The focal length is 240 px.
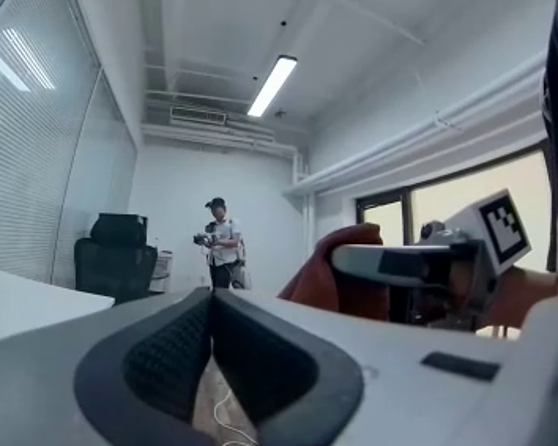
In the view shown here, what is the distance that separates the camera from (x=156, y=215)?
3581mm

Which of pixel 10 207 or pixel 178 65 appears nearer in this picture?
pixel 10 207

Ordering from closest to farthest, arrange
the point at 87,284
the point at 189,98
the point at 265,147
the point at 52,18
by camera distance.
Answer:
1. the point at 52,18
2. the point at 87,284
3. the point at 189,98
4. the point at 265,147

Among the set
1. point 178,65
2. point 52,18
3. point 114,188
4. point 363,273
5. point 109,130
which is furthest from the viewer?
point 178,65

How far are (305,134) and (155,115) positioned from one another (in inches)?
112.50

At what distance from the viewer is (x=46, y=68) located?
672 millimetres

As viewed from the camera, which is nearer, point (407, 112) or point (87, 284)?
point (87, 284)

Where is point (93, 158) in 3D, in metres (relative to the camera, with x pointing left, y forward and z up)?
(1.621, 1.623, 0.524)

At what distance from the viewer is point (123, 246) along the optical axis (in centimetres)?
135.1

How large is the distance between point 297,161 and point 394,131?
1.931 metres

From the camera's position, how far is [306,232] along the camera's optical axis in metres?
4.628

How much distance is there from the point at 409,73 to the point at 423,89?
0.310 m

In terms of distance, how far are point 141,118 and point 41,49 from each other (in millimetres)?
2838

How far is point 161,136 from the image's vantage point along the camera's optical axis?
11.506 ft

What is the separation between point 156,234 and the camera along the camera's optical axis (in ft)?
11.709

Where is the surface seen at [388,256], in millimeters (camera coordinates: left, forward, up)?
(-93, 208, -30)

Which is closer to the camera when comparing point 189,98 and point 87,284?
point 87,284

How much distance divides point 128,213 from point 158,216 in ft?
1.663

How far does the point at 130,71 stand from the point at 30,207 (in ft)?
7.019

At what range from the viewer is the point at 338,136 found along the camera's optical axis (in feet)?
12.302

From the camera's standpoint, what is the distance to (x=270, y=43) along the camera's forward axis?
2506 millimetres

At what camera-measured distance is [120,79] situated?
1.806 meters

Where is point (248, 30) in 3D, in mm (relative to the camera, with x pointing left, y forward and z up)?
(246, 2268, 2287)
